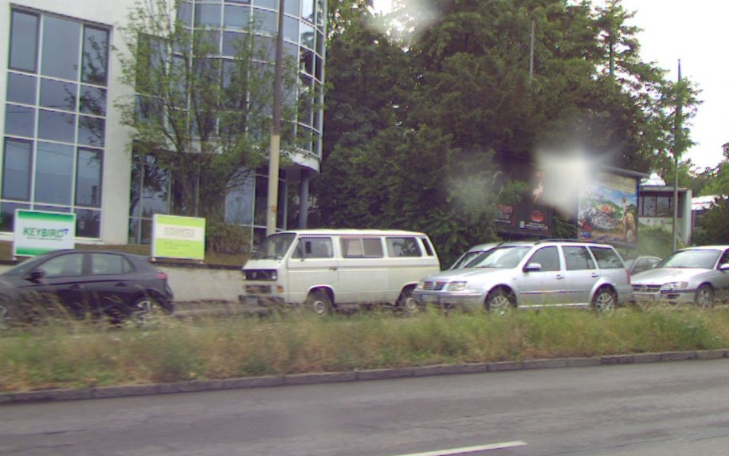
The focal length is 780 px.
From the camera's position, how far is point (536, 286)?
43.4ft

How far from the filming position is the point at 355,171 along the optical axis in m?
28.9

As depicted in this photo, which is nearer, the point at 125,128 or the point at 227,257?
the point at 227,257

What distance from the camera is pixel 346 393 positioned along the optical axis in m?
8.67

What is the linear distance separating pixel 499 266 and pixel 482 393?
4949 mm

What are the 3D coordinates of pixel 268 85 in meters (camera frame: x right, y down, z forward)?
(-2.90, -4.08, 23.44)

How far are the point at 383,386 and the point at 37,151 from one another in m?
15.9

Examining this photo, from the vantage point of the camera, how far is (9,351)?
8.34 meters

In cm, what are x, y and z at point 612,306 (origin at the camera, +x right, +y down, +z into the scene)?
(420, 129, 1352)

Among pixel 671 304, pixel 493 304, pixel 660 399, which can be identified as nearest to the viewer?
pixel 660 399

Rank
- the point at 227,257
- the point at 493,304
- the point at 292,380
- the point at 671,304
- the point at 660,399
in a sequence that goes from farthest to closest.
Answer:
the point at 227,257, the point at 671,304, the point at 493,304, the point at 292,380, the point at 660,399

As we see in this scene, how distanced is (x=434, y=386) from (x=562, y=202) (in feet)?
70.0

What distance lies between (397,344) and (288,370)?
186cm

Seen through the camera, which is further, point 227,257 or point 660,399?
point 227,257

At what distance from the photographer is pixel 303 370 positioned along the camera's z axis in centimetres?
959

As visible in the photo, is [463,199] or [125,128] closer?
[125,128]

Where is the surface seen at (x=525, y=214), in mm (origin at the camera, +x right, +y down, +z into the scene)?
(5584, -415, 27693)

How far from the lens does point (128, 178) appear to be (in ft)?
74.5

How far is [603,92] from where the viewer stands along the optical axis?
28.8 meters

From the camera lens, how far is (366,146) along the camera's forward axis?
91.5 ft

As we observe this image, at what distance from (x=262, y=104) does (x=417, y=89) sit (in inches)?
426

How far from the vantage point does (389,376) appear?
985cm

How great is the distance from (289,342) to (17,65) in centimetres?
1520
